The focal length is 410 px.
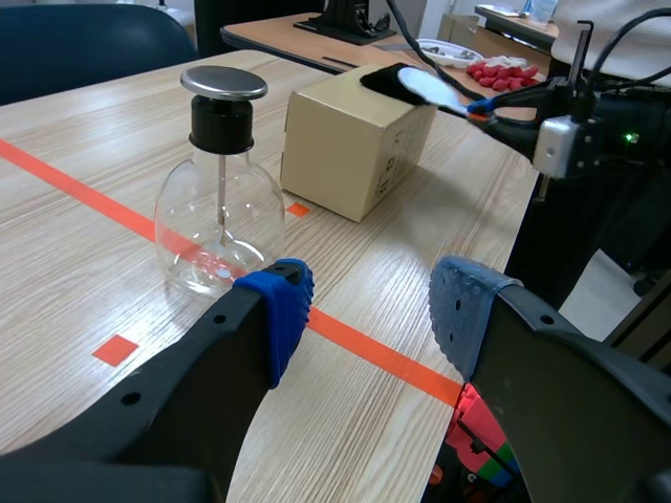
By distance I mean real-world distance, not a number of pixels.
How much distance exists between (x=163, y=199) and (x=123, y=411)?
22.7 cm

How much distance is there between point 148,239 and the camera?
1.160 feet

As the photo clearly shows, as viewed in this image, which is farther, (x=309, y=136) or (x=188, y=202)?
(x=309, y=136)

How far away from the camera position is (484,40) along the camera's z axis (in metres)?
1.927

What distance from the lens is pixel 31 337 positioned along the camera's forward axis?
0.265m

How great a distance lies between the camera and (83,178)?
404 mm

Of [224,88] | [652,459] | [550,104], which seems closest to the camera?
[652,459]

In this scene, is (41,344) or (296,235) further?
(296,235)

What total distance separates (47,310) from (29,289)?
0.089 ft

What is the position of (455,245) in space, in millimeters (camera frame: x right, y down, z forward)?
(118, -15, 416)

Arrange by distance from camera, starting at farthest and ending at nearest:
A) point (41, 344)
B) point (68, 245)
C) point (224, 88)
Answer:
point (68, 245)
point (41, 344)
point (224, 88)

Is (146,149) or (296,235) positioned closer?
(296,235)

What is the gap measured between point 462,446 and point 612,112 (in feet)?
0.955

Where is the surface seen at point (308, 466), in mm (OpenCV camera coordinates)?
(-17, 117, 232)

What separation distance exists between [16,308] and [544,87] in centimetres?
45.8

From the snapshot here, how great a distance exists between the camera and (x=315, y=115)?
37.4cm

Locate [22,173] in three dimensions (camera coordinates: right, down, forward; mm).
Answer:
(-307, -85, 396)

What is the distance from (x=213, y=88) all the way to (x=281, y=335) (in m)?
0.164

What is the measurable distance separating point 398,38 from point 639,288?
4.393 ft

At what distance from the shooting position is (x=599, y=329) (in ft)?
4.684

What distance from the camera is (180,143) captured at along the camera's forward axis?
1.598 feet

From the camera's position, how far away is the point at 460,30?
7.296 feet

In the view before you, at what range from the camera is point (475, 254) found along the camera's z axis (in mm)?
412
